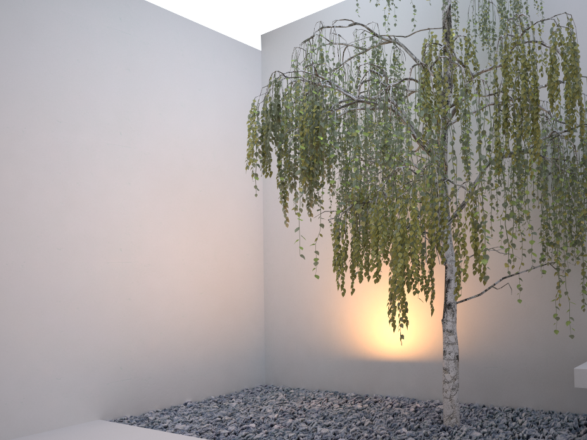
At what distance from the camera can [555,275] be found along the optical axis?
3.24m

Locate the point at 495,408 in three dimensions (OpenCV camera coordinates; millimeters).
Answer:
(1369, 1293, 3377)

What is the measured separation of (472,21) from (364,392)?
302cm

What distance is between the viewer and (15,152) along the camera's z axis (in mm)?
4082

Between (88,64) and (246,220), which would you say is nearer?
(88,64)

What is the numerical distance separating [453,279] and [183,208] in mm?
2509

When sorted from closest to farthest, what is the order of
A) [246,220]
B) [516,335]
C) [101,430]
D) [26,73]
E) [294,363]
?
[516,335] < [101,430] < [26,73] < [294,363] < [246,220]

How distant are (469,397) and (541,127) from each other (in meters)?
1.99

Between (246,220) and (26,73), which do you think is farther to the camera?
(246,220)

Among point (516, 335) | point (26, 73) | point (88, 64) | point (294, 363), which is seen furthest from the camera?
point (294, 363)

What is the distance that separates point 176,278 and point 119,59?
171cm

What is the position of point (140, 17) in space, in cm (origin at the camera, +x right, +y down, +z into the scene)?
(-117, -156, 479)

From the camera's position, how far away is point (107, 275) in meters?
4.36

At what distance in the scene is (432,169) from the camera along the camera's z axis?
2333 mm

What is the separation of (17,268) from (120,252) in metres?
0.65

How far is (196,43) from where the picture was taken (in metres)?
5.11

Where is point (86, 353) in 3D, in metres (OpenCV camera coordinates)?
(-1.39, 0.95, 4.20)

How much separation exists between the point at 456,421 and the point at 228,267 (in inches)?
104

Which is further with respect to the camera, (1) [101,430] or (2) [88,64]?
(2) [88,64]

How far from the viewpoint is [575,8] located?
3.32 m

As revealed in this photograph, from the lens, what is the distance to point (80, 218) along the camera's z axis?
4.29 metres

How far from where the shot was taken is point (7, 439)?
3826mm

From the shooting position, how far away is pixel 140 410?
4.40m
